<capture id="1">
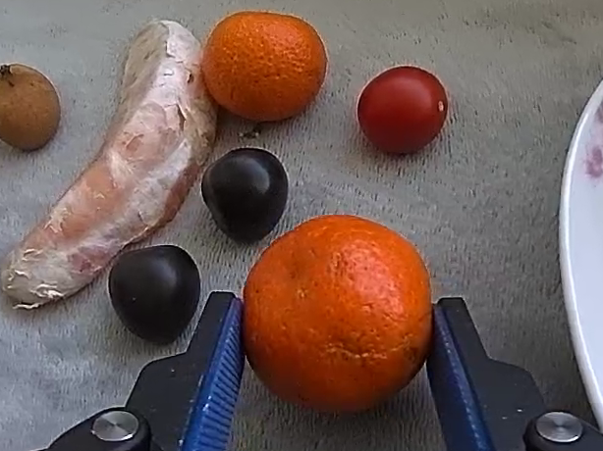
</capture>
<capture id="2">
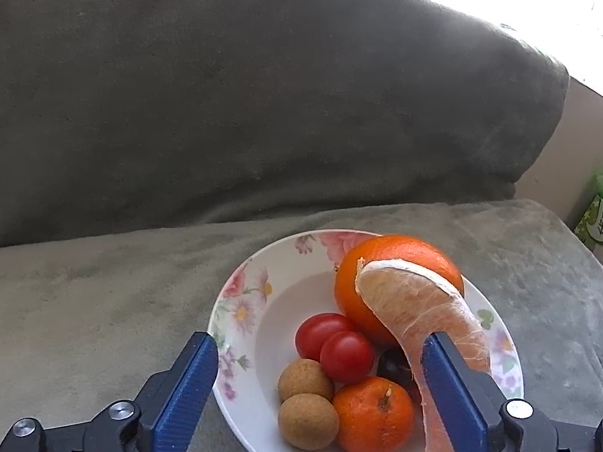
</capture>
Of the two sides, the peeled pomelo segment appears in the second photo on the right.
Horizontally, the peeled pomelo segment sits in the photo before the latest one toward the left.
